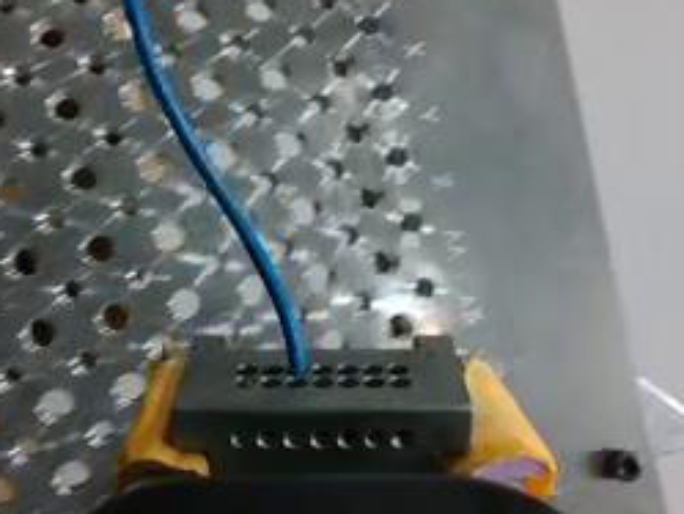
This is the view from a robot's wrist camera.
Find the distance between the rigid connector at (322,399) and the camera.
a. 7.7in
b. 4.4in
b
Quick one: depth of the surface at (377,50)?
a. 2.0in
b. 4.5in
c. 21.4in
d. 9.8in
d
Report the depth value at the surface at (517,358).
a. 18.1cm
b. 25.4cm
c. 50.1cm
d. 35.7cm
b
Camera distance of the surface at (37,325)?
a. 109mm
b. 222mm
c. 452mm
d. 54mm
b
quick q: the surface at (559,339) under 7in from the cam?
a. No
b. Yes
a
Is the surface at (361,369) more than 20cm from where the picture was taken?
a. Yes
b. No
b
